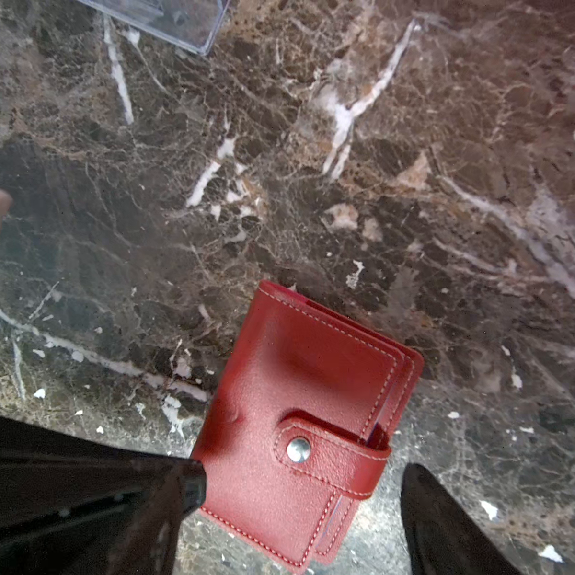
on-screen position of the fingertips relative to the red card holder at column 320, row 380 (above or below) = below
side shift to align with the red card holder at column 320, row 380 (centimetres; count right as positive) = +1.2
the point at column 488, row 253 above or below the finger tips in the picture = above
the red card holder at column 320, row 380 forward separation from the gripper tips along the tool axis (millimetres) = 45
